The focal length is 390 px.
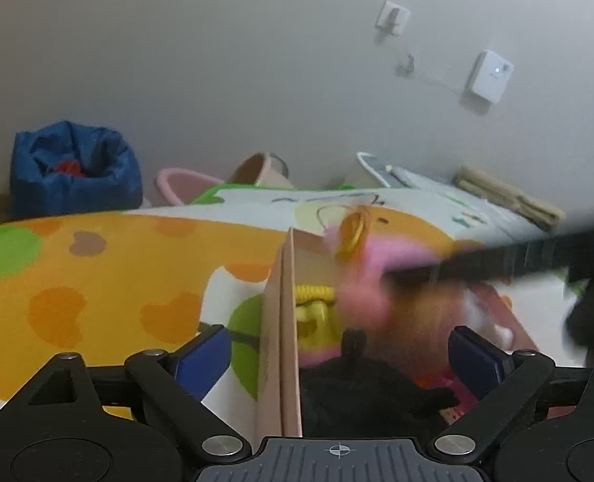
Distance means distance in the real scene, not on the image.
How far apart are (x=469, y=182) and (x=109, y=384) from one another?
122.3 centimetres

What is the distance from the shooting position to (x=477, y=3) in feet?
3.217

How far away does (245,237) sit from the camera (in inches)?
14.46

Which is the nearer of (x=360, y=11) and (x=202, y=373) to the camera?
(x=202, y=373)

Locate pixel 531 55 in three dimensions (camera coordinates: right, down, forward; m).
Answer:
(0.797, -0.650, 1.084)

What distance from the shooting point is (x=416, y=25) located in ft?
3.296

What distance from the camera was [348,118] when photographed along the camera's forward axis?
1122 mm

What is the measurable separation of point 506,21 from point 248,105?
34.70 inches

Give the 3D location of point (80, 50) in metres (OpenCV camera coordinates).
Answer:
(-0.609, -0.511, 0.875)

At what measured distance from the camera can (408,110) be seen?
113.5 centimetres

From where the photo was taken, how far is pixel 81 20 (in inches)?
32.74

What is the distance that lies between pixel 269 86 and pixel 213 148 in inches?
9.37

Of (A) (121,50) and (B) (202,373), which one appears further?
(A) (121,50)

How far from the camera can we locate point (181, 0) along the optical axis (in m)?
0.870

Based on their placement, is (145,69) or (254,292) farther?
(145,69)

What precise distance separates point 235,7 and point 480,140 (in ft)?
2.947

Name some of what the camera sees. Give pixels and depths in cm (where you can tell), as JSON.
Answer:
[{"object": "pink tub", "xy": [184, 185]}, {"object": "yellow toy", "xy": [313, 304]}, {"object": "plush toy", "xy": [369, 262]}, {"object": "blue bag", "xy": [73, 172]}, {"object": "giraffe-print play mat", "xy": [73, 278], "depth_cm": 24.5}]

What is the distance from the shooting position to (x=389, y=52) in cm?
103.8
